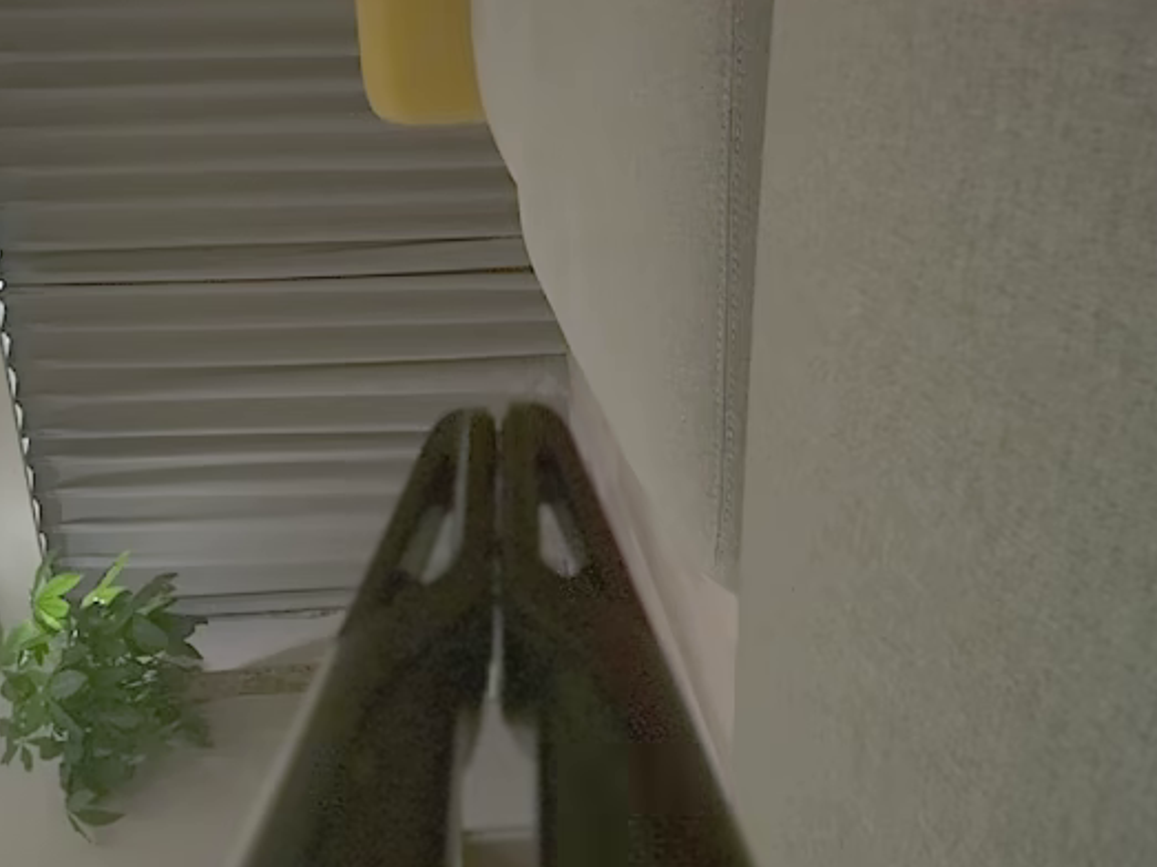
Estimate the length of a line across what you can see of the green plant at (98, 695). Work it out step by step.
Actual size ≈ 72.0 cm
Opposite edges: (86, 591), (114, 819)
Size in the image = √((114 - 86)² + (819 - 591)²) = 230 px
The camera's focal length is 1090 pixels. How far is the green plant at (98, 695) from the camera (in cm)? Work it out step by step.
Distance from the camera = focal length × actual size / size in the image = 1090 × 72.0 / 230 = 341.2 cm
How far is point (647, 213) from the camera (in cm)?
68.5
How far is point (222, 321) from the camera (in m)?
3.95
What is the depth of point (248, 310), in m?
3.94
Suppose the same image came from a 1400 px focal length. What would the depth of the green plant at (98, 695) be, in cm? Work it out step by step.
Distance from the camera = focal length × actual size / size in the image = 1400 × 72.0 / 230 = 438.3 cm
